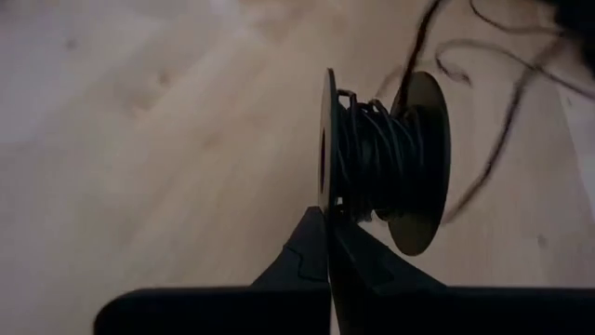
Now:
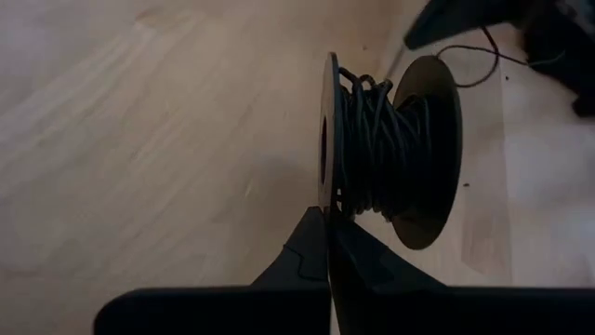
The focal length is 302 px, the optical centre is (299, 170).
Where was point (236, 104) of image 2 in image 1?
[291, 205]
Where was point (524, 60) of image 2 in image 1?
[587, 78]
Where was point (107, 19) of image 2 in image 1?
[181, 155]
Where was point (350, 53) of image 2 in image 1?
hidden
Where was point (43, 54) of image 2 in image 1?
[140, 198]
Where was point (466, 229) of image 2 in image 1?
hidden
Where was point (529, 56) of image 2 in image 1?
[592, 71]
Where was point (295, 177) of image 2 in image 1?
hidden
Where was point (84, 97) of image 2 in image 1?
[170, 228]
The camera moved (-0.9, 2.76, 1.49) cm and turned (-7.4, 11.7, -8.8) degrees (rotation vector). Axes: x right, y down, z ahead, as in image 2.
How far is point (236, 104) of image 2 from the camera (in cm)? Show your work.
Match in image 1: (291, 205)
Lens distortion: small
Without the rotation = (291, 205) rotated by (7.4, -11.7, 8.8) degrees = (226, 160)
Parallax in y = 160 - 104 = 56 px
Pixels from centre = 160 - 170 = -10 px
Depth = (focal length * move down - pixels from centre * move ahead) / parallax = (302 * 2.76 - (-10) * 1.49) / 56 = (833.52 - (-14.9)) / 56 = 848.42 / 56 = 15.2 cm
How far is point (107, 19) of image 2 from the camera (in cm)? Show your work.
Match in image 1: (181, 155)
Lens distortion: small
Without the rotation = (181, 155) rotated by (7.4, -11.7, 8.8) degrees = (107, 86)
Parallax in y = 86 - 19 = 67 px
Pixels from centre = 86 - 170 = -84 px
Depth = (focal length * move down - pixels from centre * move ahead) / parallax = (302 * 2.76 - (-84) * 1.49) / 67 = (833.52 - (-125.16)) / 67 = 958.68 / 67 = 14.3 cm
